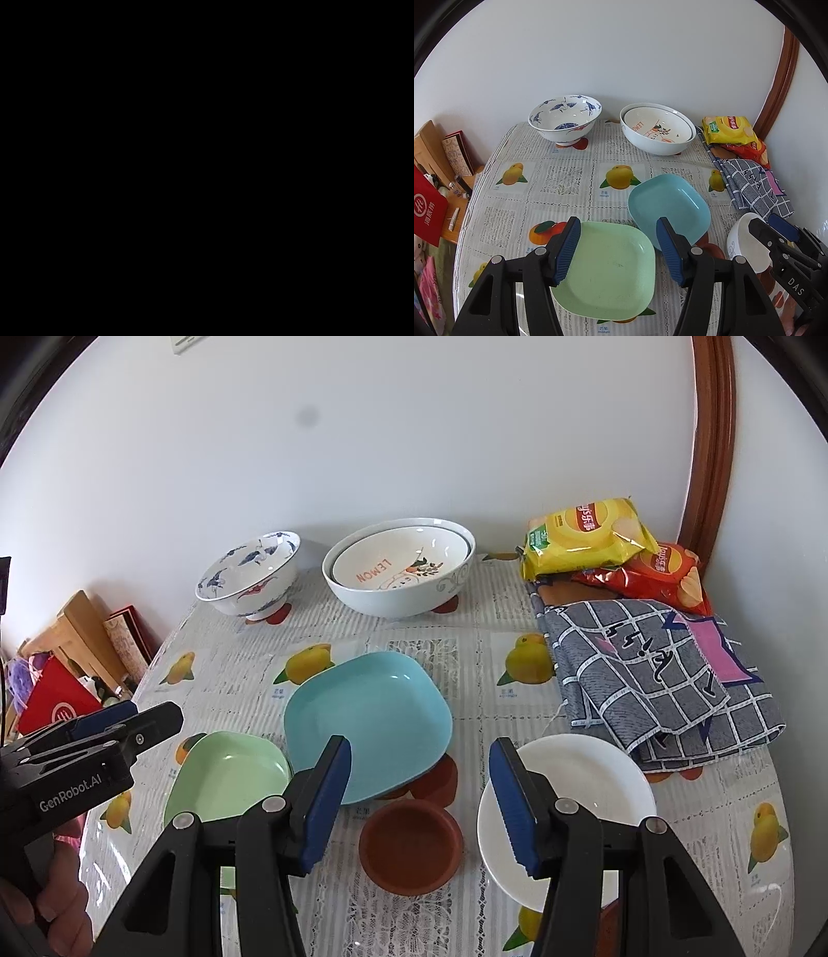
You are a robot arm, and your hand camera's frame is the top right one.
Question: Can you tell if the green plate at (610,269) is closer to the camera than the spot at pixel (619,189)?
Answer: yes

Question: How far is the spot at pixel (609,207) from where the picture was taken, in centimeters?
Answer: about 28.8 cm

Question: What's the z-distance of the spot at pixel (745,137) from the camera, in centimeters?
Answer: about 34.9 cm

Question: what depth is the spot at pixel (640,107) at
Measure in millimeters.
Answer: about 424 mm

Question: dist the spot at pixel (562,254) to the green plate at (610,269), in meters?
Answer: about 0.168 m

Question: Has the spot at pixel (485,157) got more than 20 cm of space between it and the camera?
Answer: yes

